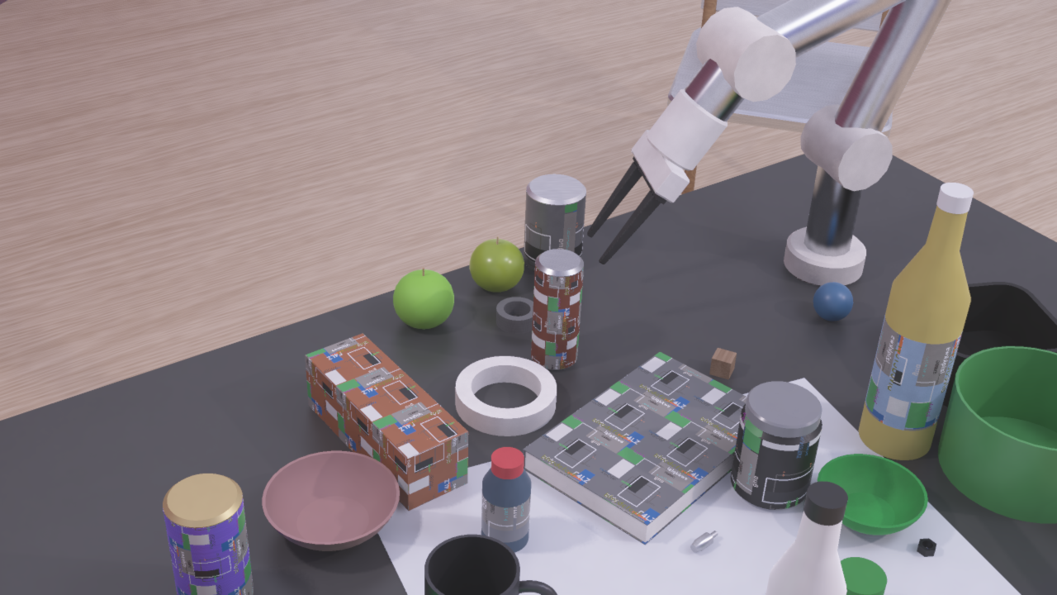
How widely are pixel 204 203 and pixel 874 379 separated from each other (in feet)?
6.841

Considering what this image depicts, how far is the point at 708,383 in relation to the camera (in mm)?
1401

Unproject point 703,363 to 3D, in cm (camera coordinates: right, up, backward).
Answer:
(20.1, -7.5, -147.7)

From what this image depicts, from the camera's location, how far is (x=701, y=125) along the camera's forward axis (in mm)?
1399

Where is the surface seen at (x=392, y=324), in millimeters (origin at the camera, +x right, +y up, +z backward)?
(-160, -32, -1518)

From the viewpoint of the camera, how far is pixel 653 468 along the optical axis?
1281 mm

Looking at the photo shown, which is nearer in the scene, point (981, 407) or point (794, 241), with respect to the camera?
point (981, 407)

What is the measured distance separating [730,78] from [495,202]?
1.770 m

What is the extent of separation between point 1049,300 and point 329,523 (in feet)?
3.111

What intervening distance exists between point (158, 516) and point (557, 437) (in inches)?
15.70

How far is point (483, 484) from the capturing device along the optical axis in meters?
1.189

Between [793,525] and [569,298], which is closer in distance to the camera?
[793,525]

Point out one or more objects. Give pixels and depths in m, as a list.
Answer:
- nut (929,548): 1.228 m

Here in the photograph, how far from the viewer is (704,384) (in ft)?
4.588

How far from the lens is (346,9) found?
4100 mm

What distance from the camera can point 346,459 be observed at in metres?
1.270

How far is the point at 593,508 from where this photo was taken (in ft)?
4.149

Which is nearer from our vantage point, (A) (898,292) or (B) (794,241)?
(A) (898,292)
